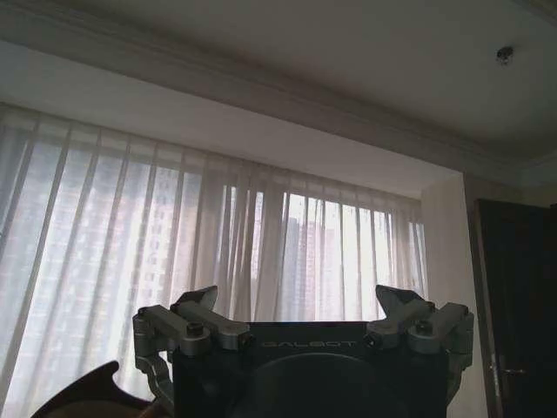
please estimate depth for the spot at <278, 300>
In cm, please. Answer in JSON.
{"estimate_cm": 264.8}

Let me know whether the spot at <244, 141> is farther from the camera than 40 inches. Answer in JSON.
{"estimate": true}

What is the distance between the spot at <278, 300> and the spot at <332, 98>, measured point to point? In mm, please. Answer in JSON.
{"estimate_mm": 1521}

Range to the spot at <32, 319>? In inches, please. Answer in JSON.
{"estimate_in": 78.0}

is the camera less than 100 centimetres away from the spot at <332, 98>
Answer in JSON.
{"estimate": false}

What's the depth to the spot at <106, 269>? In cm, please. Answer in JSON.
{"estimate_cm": 220.1}

